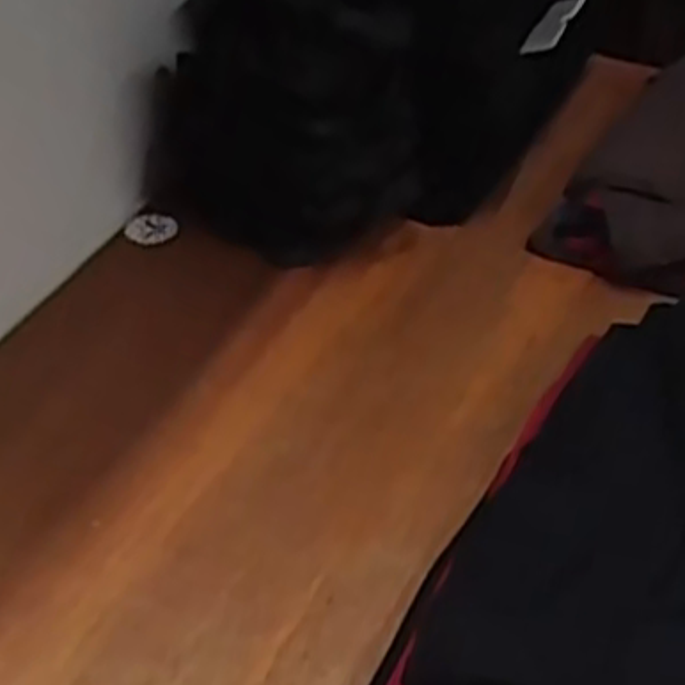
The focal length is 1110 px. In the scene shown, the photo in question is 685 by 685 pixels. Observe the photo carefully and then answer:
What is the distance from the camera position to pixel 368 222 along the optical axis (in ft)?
4.089

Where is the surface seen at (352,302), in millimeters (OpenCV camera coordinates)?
(12, -41, 1187)

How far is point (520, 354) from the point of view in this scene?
1131mm

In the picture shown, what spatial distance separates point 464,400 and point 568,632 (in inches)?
11.25

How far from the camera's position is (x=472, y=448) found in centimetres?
105.6

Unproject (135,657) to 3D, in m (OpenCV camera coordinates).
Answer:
(-0.162, 0.248, 0.867)

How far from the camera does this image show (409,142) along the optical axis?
1.169 m

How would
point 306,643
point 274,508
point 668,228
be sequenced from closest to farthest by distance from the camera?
point 306,643, point 274,508, point 668,228

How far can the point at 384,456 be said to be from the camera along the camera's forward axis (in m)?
1.024

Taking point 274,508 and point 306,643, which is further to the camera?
point 274,508

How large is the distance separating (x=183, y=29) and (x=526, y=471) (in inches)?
25.75

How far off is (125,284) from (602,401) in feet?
1.631

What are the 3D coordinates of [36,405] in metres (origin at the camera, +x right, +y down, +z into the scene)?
(-0.281, 0.061, 1.054)

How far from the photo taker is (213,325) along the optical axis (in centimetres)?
113.5

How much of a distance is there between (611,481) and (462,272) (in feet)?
1.117

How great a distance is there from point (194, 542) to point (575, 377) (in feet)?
1.289

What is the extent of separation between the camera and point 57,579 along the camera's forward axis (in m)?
0.928

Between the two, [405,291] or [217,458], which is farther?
[405,291]

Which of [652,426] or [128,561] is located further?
[652,426]

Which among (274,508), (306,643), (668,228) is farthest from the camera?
(668,228)

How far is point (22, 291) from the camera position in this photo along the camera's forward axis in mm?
1140

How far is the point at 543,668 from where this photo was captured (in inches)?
32.11

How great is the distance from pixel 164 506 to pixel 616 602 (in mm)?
403
